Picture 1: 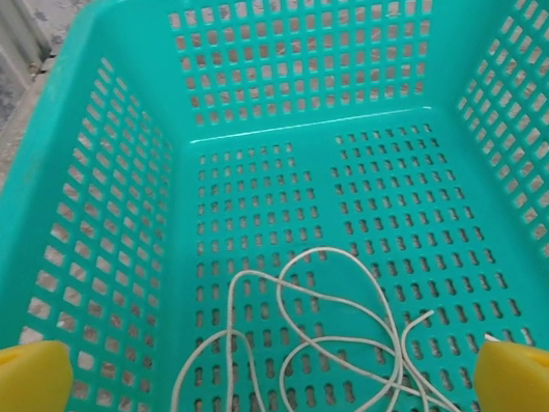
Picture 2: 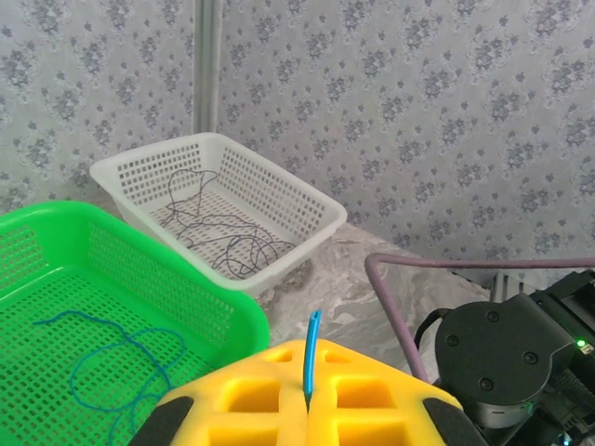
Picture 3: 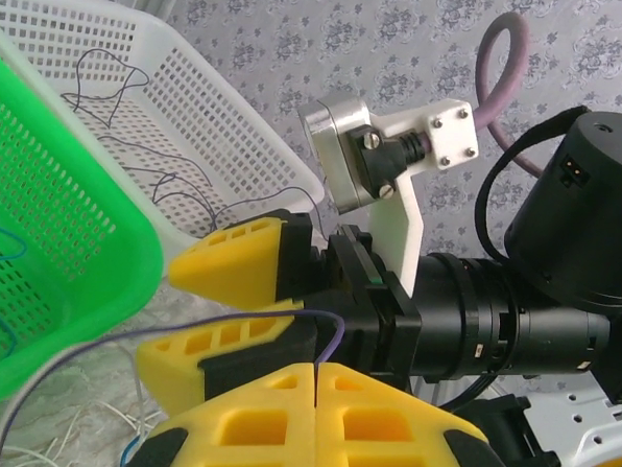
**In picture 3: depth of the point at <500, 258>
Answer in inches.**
7.6

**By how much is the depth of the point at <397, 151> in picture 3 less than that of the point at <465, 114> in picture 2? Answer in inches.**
18.9

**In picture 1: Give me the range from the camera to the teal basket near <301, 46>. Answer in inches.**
10.5

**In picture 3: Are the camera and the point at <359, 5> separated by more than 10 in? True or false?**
true

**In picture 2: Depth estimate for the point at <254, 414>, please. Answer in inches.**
2.3

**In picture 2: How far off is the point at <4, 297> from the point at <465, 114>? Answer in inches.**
28.8

